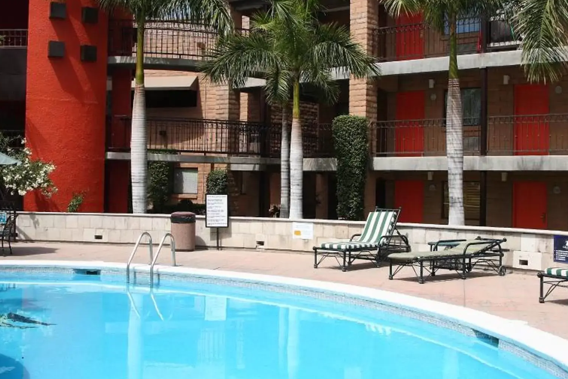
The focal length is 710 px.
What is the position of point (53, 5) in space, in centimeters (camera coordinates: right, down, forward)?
(-716, -573, 2229)

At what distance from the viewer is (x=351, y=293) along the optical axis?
11293mm

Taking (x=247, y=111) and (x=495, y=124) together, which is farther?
(x=247, y=111)

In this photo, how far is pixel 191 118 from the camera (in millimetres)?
26586

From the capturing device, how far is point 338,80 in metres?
22.2

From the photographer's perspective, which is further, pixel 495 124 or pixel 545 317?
pixel 495 124

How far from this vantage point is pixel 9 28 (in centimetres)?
2618

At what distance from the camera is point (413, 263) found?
12.9 metres

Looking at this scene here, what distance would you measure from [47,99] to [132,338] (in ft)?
47.0

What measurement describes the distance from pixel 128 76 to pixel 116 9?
2855mm

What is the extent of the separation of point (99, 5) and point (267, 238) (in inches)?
413

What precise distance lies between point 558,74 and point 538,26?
6711mm

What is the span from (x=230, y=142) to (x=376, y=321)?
49.2ft

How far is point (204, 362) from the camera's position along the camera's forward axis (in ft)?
28.7

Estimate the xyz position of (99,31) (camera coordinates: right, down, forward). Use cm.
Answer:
(-602, -515, 2329)

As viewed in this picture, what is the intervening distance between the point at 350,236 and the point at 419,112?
25.8ft

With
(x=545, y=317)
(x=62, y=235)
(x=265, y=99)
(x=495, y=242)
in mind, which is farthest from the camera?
(x=265, y=99)

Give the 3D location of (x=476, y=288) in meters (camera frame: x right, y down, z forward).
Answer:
(3.27, 1.67, 11.87)

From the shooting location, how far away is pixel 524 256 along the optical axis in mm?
13609

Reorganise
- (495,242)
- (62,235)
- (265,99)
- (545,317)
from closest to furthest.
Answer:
(545,317) < (495,242) < (62,235) < (265,99)

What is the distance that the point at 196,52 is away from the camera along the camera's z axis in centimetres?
2548

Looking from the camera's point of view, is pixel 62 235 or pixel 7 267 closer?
pixel 7 267

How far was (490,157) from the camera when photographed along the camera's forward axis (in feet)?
62.6
